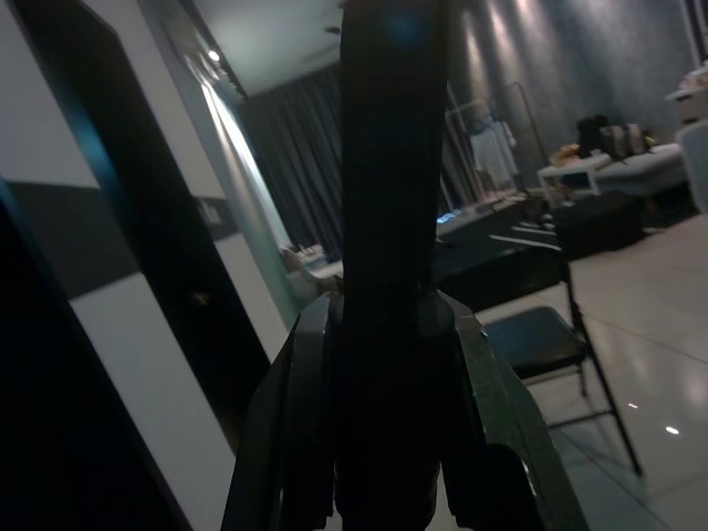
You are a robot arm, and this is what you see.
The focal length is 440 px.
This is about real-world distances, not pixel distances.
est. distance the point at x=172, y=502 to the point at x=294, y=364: 39.1 inches.
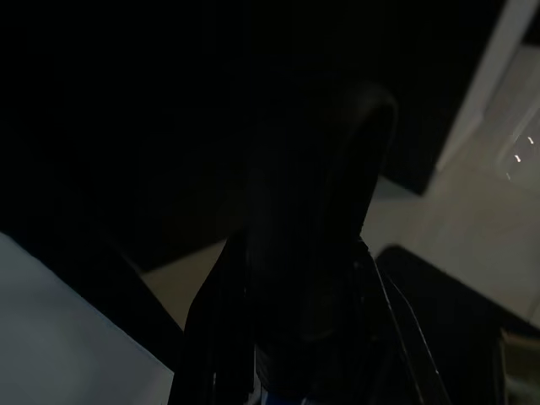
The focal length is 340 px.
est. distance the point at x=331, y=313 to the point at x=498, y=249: 36.2 inches.
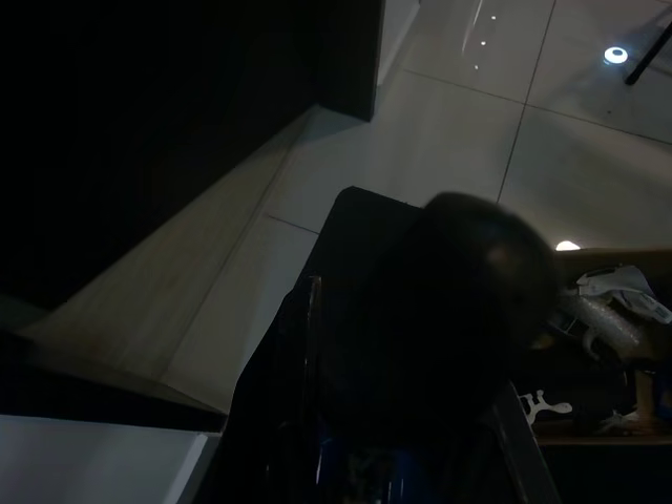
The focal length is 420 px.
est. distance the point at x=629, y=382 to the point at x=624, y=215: 14.7 inches.
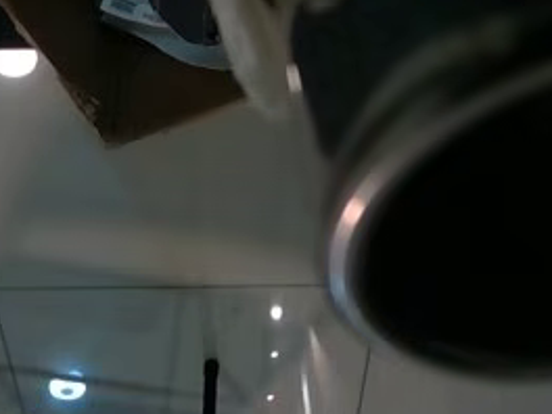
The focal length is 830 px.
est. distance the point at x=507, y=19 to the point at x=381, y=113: 0.7 inches.
